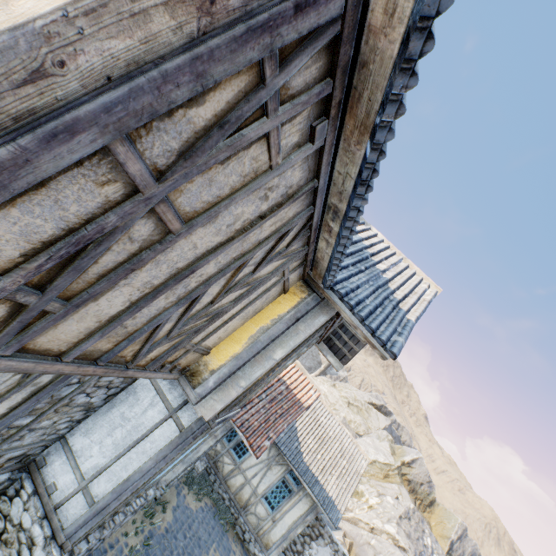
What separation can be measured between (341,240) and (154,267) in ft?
6.70

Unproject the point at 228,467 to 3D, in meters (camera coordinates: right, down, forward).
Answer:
(-2.32, 8.81, 12.90)

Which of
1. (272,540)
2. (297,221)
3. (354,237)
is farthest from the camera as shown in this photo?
(272,540)

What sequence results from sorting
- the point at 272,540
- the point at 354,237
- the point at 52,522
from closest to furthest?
1. the point at 52,522
2. the point at 354,237
3. the point at 272,540

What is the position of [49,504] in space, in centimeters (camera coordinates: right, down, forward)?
(-386, 381, 468)

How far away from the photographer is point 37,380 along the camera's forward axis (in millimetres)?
3285

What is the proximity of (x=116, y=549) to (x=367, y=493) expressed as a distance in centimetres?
2395

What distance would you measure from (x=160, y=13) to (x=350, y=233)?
2.42 metres

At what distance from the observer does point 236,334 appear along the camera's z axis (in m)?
5.06

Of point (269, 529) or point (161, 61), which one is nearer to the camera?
point (161, 61)

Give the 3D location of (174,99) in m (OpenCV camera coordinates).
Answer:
(-0.47, -0.82, 1.27)

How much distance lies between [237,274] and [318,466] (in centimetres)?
1347

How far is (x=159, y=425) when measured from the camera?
200 inches

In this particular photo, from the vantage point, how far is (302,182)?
2.67 m

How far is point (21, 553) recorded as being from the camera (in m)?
4.33

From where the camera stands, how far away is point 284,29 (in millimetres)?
1367

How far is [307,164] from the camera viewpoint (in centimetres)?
249

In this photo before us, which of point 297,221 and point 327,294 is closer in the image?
point 297,221

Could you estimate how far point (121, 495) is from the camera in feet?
15.5

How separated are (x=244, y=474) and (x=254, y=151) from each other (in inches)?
581

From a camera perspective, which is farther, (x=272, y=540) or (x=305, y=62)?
(x=272, y=540)

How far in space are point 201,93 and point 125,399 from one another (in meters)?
5.65

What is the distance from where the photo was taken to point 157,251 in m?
1.98
